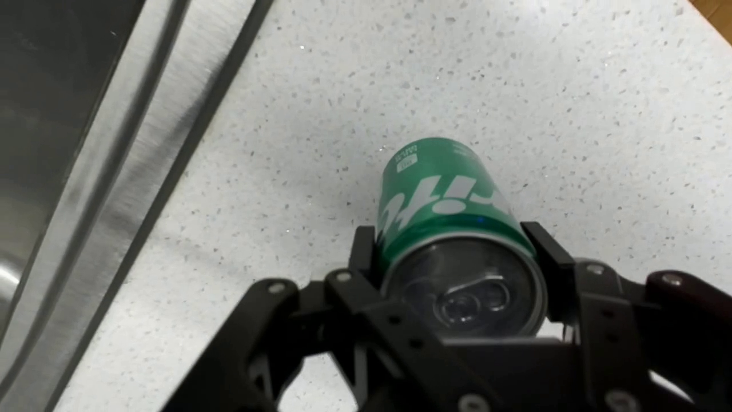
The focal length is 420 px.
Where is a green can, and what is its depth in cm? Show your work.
Pixel: (458, 266)
Endpoints: (377, 243), (523, 233)
Span in the image = √((523 − 377)² + (243 − 233)²) = 146 px
True span ≈ 4.7 cm
Depth = focal length × true span ÷ span in the image = 420 × 4.7 ÷ 146 = 13.5 cm
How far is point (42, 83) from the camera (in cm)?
34.2
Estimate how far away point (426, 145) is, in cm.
19.0
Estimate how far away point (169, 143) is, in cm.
22.8
